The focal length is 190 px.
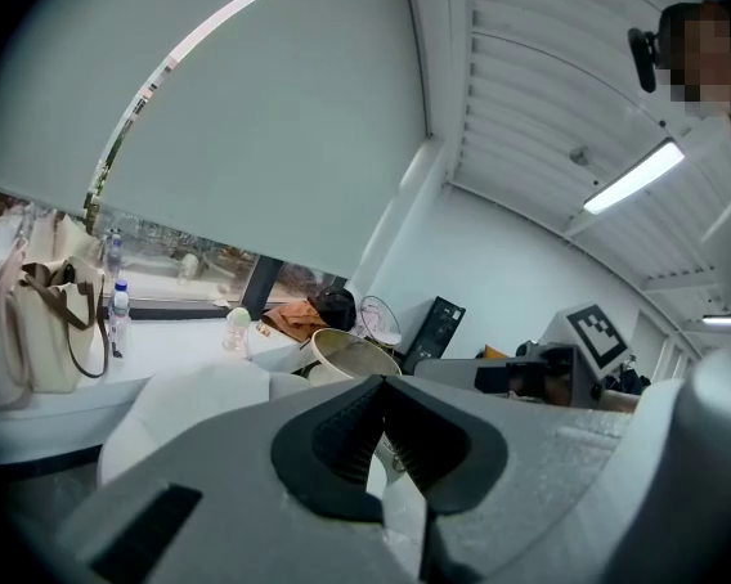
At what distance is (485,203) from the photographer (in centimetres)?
252.5

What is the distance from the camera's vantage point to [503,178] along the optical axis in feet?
6.794

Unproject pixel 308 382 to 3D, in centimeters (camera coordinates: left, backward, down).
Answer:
(25.8, -82.3, 40.5)

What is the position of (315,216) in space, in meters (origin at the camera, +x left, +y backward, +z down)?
(0.292, -1.069, -0.433)

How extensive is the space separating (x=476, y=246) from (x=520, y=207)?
0.937 meters

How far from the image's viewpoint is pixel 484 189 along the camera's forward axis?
2408 millimetres

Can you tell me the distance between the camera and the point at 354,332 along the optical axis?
173.9 centimetres

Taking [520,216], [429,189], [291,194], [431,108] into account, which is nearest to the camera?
[291,194]

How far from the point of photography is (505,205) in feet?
7.579

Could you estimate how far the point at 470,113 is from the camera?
4.720 feet

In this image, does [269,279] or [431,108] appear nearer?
[269,279]

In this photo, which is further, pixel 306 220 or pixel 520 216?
pixel 520 216

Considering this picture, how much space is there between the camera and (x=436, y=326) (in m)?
2.297

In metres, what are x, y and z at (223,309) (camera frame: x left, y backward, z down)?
(0.744, -0.911, 0.098)

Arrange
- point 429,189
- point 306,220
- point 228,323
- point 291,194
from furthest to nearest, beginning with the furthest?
point 429,189 → point 306,220 → point 291,194 → point 228,323

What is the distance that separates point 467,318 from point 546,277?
1.388 meters

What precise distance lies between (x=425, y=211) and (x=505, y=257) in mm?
1375

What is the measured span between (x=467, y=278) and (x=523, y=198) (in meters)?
1.536

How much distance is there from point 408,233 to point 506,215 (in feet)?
5.706

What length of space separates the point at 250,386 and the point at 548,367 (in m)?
0.814

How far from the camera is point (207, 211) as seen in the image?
21.94 inches

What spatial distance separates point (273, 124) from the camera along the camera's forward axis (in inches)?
22.11

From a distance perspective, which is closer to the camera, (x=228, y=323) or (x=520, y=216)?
(x=228, y=323)
